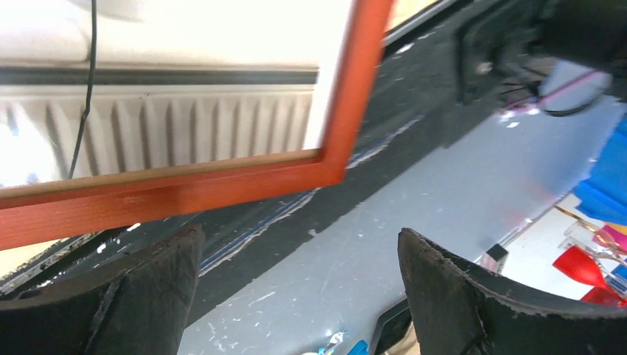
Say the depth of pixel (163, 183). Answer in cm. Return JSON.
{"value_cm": 15.3}
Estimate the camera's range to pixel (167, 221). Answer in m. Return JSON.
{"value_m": 0.184}
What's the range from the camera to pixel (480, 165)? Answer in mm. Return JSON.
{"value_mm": 358}
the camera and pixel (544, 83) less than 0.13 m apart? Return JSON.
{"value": false}
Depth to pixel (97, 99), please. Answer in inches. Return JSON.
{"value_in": 4.9}
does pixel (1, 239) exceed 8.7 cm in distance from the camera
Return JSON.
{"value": true}
